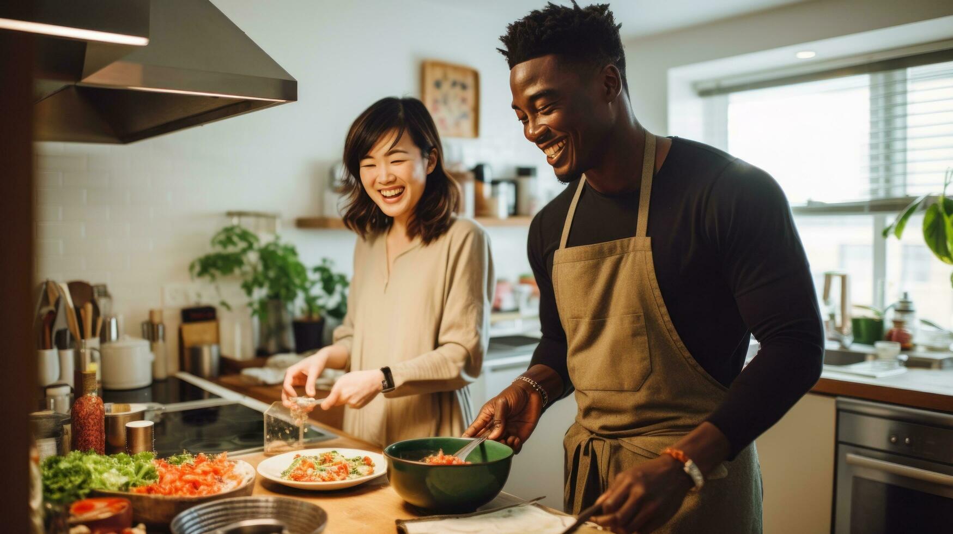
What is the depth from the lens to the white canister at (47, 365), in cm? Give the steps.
Opposite edges: (48, 349), (49, 385)
Actual size across the view ≈ 11.4 cm
Size in the image = √((49 − 48)² + (385 − 349)²) = 36 px
Focal length ≈ 720 px
Distance from the camera = focal length × actual size ÷ size in the image = 720 × 11.4 ÷ 36 = 228.0 cm
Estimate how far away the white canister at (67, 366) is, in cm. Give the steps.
Opposite edges: (71, 348), (72, 388)
Actual size across the view ≈ 12.7 cm
Size in the image = √((72 − 71)² + (388 − 348)²) = 40 px
Distance from the camera = focal length × actual size ÷ size in the image = 720 × 12.7 ÷ 40 = 228.6 cm
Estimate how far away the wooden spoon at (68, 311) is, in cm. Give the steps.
Opposite edges: (62, 282), (77, 341)
Actual size across the view ≈ 20.4 cm
Size in the image = √((77 − 62)² + (341 − 282)²) = 61 px
Distance from the camera = focal length × actual size ÷ size in the image = 720 × 20.4 ÷ 61 = 240.8 cm
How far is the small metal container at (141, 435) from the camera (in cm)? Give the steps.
Opposite edges: (138, 420), (138, 453)
Actual size across the view ≈ 6.8 cm
Size in the image = 453 − 420 = 33 px
Distance from the camera = focal length × actual size ÷ size in the image = 720 × 6.8 ÷ 33 = 148.4 cm
